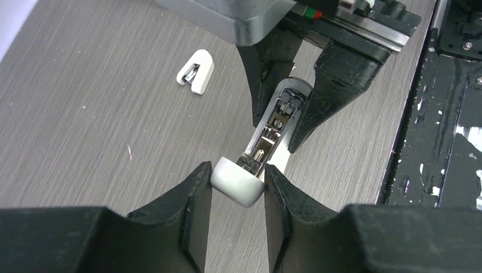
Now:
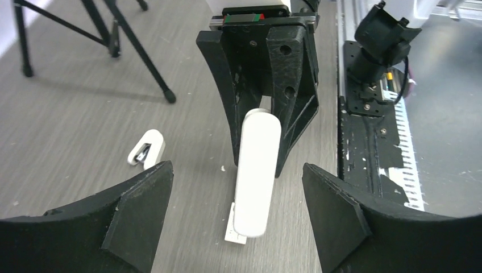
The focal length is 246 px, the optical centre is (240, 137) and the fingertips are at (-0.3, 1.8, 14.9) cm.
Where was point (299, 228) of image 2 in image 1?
[340, 174]
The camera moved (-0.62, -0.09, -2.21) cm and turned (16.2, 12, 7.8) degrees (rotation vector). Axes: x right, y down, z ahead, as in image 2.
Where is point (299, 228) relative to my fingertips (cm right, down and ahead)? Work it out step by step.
Same point in image 1: (340, 174)
Lens distortion: small
Without the rotation = (340, 174) rotated by (-16.2, -12, -7.8) degrees = (298, 234)
Disparity in y = 234 - 228 = 6 px, too small to triangulate
Estimated depth ≈ 37.1 cm
Right of the camera = (x - centre x) * depth / focal length = (299 - 240) * 37.1 / 246 = 8.9 cm
Down from the camera = (y - centre y) * depth / focal length = (228 - 137) * 37.1 / 246 = 13.7 cm
From the fingertips = (right, down, depth) - fingertips = (8.9, 13.7, 37.1) - (-0.3, 1.8, 14.9) = (9.2, 11.9, 22.2) cm
Between the fingers? no
